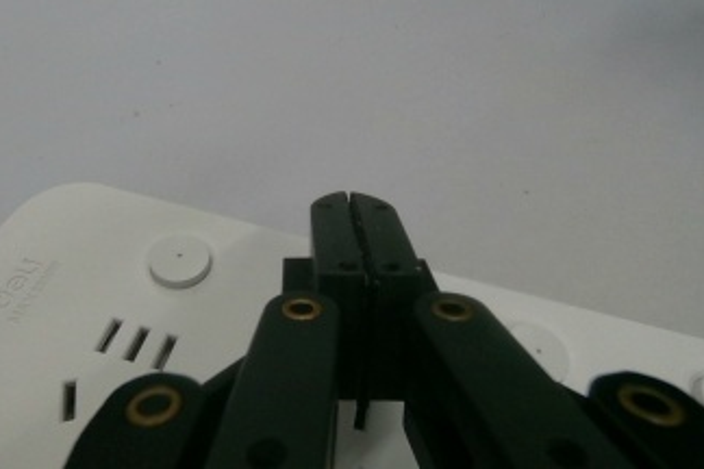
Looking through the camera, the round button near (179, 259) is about 111mm away.
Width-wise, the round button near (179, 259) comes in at 14mm.
